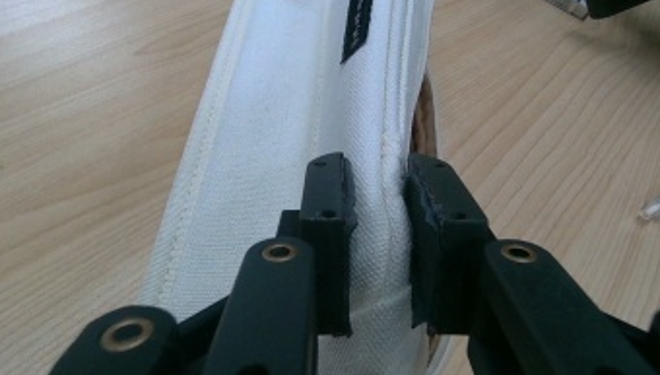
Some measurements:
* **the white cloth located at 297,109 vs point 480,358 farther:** The white cloth located at 297,109
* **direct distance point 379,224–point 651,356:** 6 centimetres
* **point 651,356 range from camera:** 6 centimetres
